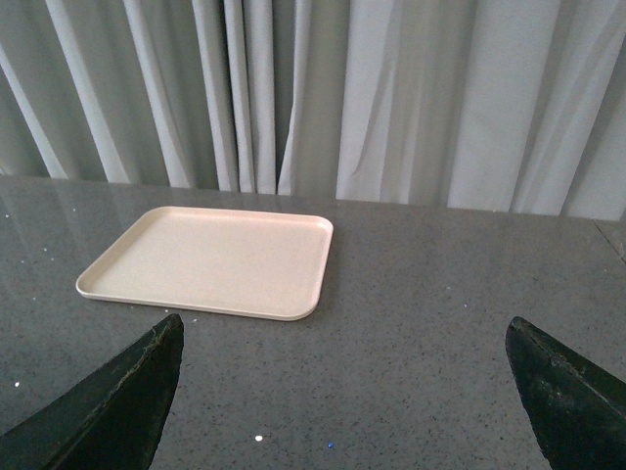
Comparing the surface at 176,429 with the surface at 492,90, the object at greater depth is the surface at 492,90.
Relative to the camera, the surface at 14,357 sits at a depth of 0.399 m.
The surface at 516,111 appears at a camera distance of 0.539 m.
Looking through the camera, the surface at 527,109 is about 0.533 m away.
